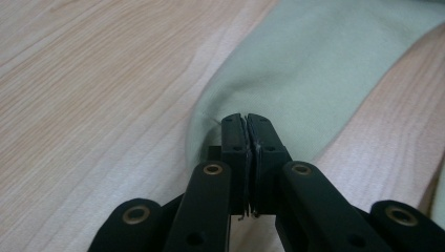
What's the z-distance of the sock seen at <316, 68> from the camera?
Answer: Around 4.3 inches
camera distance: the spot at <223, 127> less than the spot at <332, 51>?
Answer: Yes
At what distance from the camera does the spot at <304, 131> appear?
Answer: Around 3.9 inches
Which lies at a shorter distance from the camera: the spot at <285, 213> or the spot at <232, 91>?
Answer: The spot at <285, 213>
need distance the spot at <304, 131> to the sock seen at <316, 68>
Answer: Around 1.3 inches
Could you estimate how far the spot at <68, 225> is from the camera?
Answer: Around 4.1 inches
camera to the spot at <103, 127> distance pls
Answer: Around 4.7 inches
